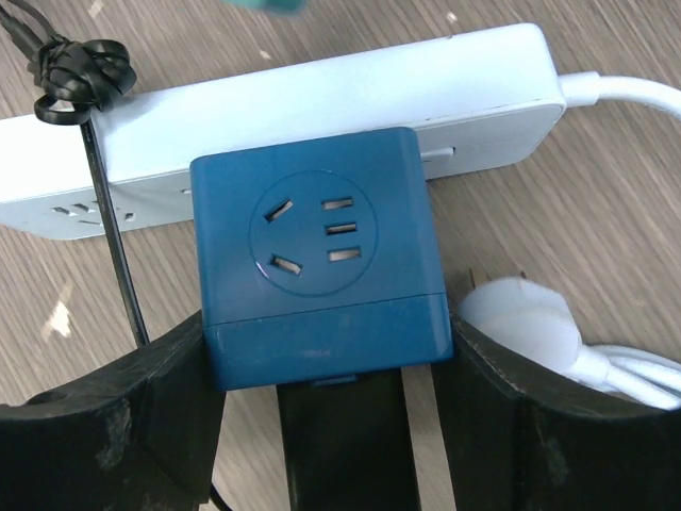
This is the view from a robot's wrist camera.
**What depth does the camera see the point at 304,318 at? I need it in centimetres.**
10.8 cm

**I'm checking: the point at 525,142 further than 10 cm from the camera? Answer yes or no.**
yes

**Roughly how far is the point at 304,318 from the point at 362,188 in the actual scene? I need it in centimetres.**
3.4 cm

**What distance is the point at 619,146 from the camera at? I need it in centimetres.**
17.2 cm

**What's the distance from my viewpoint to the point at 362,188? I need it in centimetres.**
11.3 cm

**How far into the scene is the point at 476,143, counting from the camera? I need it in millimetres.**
143 mm

